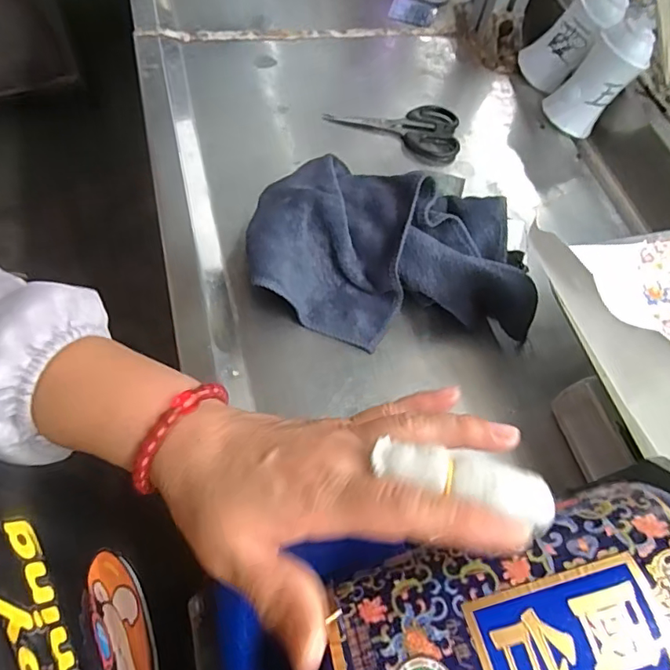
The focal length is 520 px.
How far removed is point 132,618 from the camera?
0.30 m

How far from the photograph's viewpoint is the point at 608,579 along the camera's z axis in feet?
0.64

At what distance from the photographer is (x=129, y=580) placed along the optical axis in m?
0.31

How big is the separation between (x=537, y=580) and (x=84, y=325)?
0.809 ft

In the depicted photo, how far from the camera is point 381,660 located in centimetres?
19.1

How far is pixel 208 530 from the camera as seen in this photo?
0.21 m

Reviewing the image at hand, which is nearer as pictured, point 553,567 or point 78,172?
point 553,567

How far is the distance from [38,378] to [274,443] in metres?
0.12

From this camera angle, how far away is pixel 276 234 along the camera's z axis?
37.5 cm

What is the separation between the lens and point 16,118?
1.28 m

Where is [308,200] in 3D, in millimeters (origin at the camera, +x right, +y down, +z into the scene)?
(-20, -103, 393)

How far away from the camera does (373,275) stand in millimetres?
397

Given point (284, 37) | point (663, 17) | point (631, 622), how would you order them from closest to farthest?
point (631, 622) < point (663, 17) < point (284, 37)

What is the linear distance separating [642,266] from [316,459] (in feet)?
1.00

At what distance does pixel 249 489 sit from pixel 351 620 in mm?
65

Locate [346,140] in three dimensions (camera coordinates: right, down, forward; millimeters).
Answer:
(11, -194, 515)

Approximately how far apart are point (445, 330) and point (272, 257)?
147mm

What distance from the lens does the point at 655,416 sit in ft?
0.93

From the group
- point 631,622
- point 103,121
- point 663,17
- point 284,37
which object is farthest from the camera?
point 103,121

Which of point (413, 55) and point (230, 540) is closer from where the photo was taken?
point (230, 540)

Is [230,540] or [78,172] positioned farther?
[78,172]

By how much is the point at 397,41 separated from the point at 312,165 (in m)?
0.27

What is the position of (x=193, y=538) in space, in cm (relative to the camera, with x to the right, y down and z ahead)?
(-5.9, 8.5, 21.5)
